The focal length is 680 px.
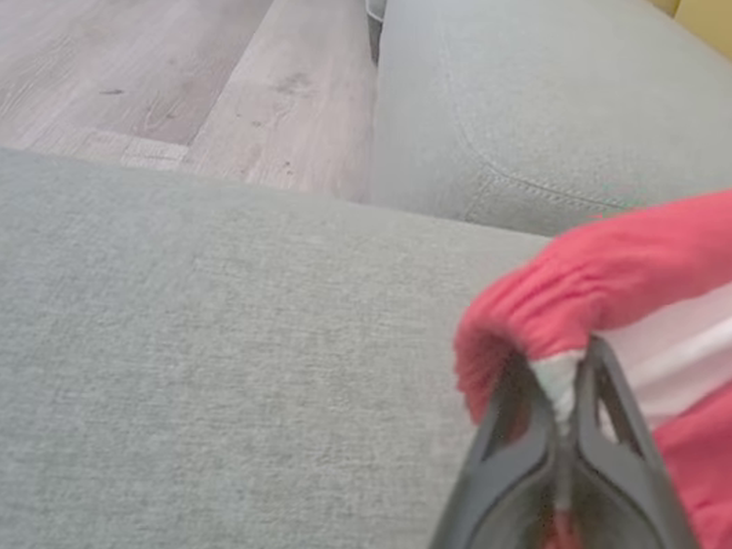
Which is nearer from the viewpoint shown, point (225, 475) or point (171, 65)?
point (225, 475)

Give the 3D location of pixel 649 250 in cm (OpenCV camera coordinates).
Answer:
(4.6, -0.4, 10.5)

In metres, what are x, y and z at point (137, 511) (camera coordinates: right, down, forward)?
(-0.050, 0.054, 0.169)

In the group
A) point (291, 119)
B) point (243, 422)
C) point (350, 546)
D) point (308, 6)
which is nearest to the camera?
point (350, 546)

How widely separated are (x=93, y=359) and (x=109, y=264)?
5.0 centimetres

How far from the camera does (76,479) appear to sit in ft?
0.576

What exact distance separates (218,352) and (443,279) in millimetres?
97

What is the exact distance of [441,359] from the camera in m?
0.228

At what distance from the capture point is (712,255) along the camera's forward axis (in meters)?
0.111

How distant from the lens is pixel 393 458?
18.8 centimetres

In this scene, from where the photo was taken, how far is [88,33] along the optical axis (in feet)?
4.742

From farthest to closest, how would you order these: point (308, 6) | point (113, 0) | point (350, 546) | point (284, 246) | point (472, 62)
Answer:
point (308, 6), point (113, 0), point (472, 62), point (284, 246), point (350, 546)

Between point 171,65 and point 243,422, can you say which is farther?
point 171,65

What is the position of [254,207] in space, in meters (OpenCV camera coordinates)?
(-0.045, -0.028, 0.312)

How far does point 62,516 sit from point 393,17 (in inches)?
45.77

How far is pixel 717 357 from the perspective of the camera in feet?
0.368

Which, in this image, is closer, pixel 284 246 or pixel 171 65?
pixel 284 246

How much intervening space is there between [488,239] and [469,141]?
226 millimetres

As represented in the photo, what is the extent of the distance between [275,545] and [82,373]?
0.249ft

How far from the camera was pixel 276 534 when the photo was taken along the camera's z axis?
16.6cm

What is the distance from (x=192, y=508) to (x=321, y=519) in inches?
1.15

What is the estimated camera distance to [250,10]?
5.950 feet

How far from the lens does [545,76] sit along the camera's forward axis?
0.632 m
